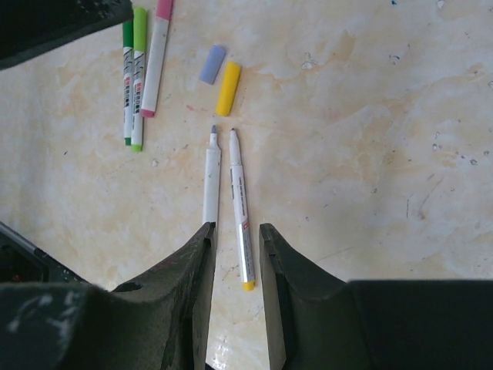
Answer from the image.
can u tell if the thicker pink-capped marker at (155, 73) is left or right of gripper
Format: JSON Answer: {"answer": "left"}
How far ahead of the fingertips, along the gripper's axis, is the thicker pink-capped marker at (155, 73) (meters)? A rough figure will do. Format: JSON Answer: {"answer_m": 0.19}
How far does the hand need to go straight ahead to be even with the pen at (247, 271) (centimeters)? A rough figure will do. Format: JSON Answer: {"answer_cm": 2}
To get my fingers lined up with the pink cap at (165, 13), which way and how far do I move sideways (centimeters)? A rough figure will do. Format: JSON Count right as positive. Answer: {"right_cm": -7}
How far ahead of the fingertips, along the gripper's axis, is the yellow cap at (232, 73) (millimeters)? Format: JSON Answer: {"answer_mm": 141}
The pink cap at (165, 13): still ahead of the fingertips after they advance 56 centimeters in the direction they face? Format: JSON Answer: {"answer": false}
